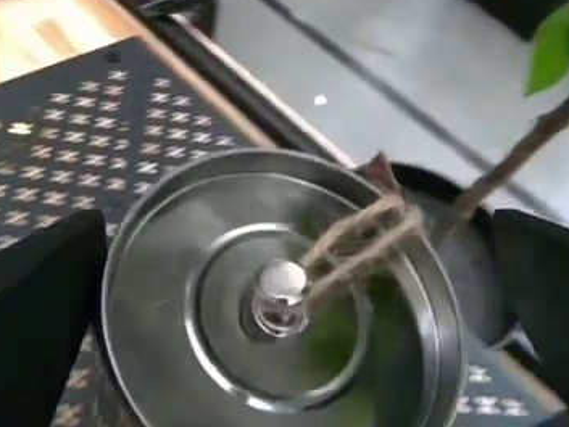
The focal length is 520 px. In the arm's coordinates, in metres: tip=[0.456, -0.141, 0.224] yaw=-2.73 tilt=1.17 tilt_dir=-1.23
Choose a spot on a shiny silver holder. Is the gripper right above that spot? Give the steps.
Shiny silver holder: pixel (274, 292)
Going straight down, the gripper lands at: (297, 262)
Gap right in the image ~ -0.005 m
Gap up in the image ~ -0.009 m
Image right, in the arm's axes = (cos(yaw), sin(yaw)) = (cos(-2.73), sin(-2.73)) = (-0.916, -0.400)
Image up, in the arm's axes = (-sin(yaw), cos(yaw)) = (0.400, -0.916)
Move = gap right * image right + gap up * image up = -0.005 * (-0.916, -0.400) + (-0.009) * (0.400, -0.916) = (0.001, 0.010) m
New position = tip + move = (0.456, -0.141) + (0.001, 0.010) = (0.457, -0.131) m
Distance to move = sqrt(0.001**2 + 0.010**2) = 0.010 m
Lined up (within 0.02 m)? 0.010 < 0.02, so yes
